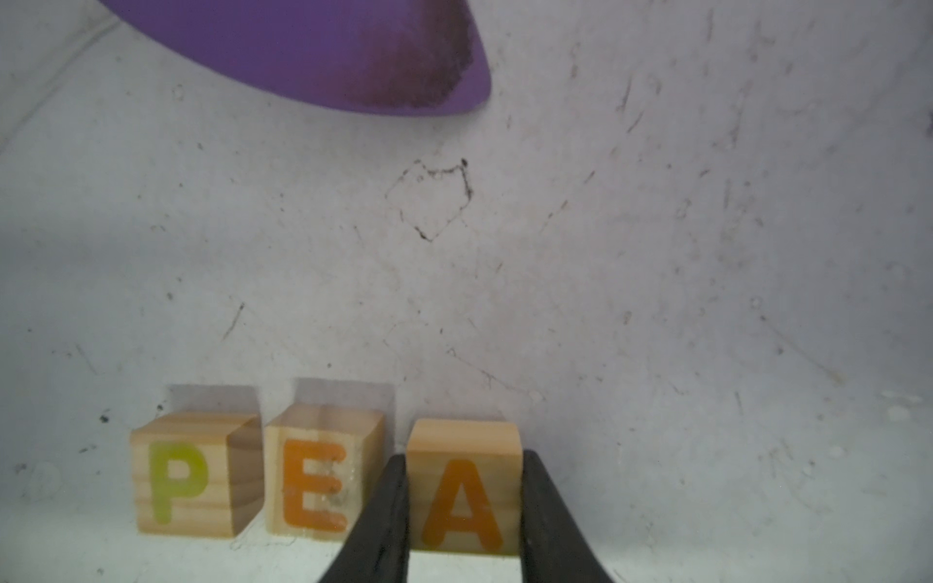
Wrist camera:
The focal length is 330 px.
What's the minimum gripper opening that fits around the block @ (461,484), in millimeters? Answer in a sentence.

The block @ (461,484) is roughly 29 mm across.

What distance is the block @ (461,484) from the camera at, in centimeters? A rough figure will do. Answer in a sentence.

The block @ (461,484) lies at roughly 8 cm from the camera.

